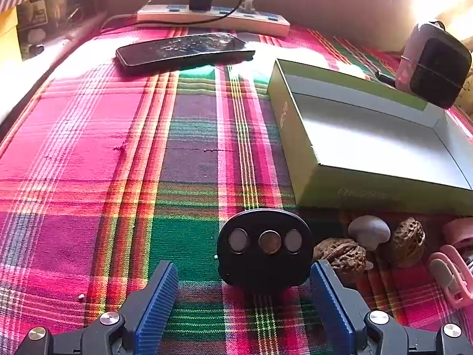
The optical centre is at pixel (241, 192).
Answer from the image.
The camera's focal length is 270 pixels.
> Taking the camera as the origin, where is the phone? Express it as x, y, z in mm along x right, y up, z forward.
(-67, 159, 257)
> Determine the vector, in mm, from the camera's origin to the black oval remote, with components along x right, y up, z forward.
(9, -21, 114)
